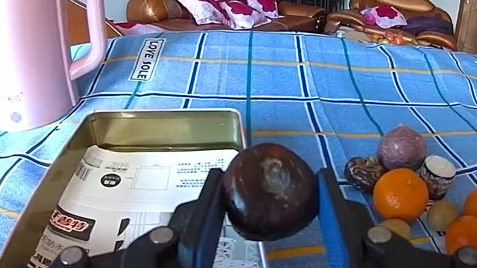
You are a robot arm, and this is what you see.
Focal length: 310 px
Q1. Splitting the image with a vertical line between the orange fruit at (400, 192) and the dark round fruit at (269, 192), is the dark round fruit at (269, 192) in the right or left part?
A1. left

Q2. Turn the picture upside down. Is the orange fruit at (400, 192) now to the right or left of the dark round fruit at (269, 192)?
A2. left

